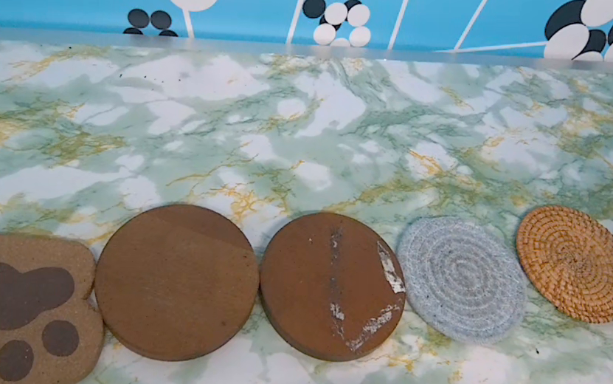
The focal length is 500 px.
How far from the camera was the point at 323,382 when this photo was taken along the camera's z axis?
0.330 meters

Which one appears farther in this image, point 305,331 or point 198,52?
point 198,52

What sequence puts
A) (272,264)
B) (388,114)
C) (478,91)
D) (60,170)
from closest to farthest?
1. (272,264)
2. (60,170)
3. (388,114)
4. (478,91)

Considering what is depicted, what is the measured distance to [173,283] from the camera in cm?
34.0

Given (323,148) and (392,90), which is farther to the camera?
(392,90)

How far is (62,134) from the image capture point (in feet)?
1.338

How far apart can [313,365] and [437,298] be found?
0.109 m

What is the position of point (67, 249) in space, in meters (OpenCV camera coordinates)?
(-0.166, 0.038, 0.347)

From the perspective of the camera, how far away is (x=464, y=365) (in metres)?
0.354

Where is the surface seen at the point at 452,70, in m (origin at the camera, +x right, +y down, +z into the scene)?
(0.161, -0.123, 0.546)

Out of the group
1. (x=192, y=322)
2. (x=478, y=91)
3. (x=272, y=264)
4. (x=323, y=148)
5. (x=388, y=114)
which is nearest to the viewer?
(x=192, y=322)

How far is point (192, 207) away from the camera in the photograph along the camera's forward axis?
14.84 inches

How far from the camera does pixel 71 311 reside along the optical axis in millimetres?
322

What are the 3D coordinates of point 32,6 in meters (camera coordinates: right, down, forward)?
(-0.261, -0.165, 0.483)

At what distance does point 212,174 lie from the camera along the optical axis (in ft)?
1.352

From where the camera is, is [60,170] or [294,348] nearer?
[294,348]

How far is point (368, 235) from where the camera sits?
0.391m

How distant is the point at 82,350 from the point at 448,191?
1.036 feet

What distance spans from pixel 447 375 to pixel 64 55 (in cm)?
41.4

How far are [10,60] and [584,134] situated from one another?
56.4 centimetres

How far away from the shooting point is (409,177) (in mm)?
448

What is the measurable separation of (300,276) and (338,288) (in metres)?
0.029

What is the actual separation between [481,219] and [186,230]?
25.1 centimetres
